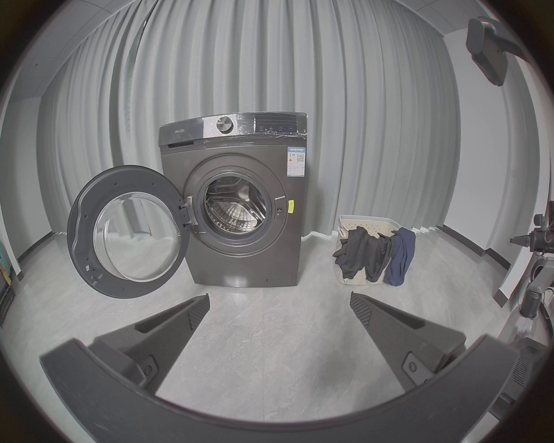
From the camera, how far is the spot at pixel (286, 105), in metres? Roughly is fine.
0.88 m
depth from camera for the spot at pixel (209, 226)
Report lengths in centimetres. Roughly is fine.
64 cm
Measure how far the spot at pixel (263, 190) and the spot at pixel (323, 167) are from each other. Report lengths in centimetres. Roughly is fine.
77 cm
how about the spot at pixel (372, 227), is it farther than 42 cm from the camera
yes
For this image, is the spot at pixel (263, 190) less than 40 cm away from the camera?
no
